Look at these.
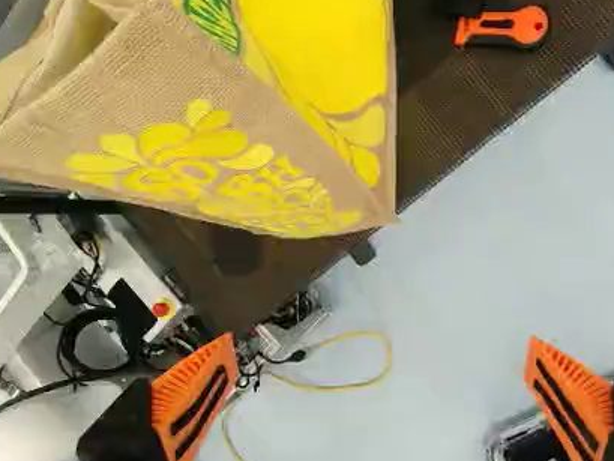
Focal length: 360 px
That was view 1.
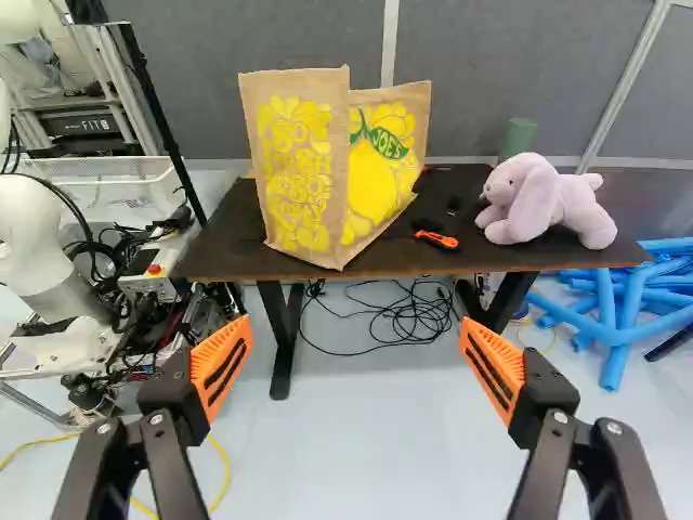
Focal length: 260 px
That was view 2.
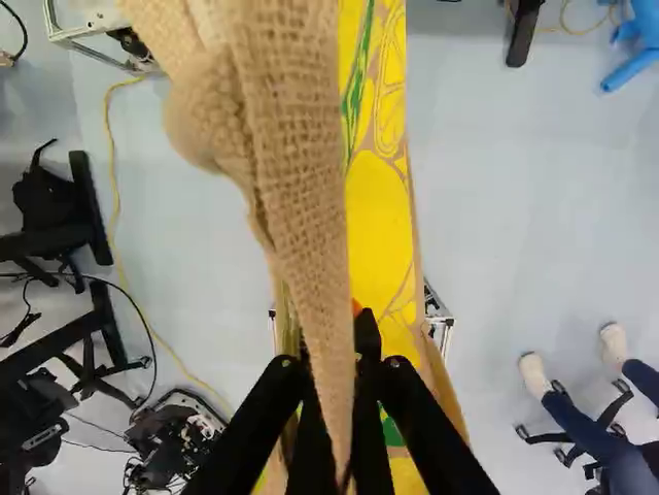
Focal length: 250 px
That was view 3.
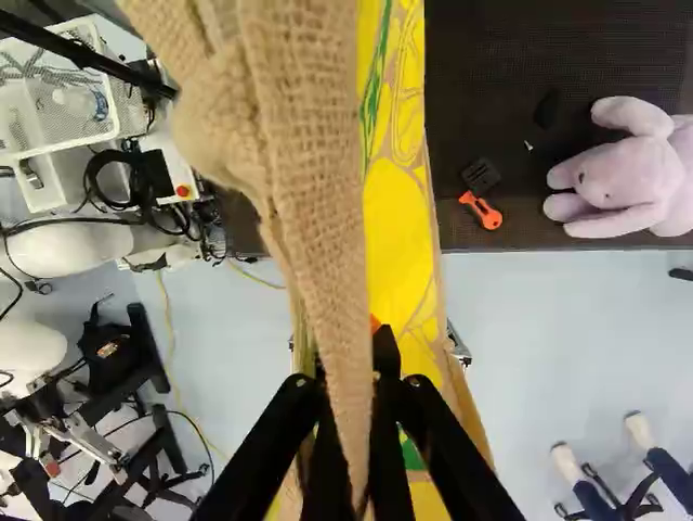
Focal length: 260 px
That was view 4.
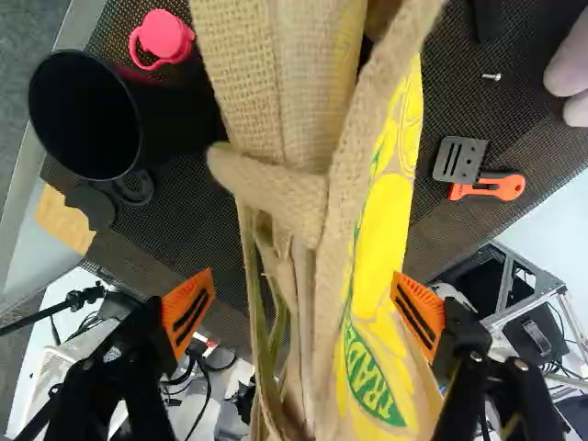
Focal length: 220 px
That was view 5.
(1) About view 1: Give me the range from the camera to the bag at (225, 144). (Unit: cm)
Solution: 27
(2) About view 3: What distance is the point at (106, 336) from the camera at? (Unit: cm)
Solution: 142
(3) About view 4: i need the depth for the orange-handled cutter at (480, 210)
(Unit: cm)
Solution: 53
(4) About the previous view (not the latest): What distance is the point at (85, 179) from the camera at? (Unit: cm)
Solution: 65
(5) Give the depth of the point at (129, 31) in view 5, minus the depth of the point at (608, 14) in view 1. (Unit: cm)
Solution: -9
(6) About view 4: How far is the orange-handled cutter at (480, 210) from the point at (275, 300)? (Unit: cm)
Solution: 106
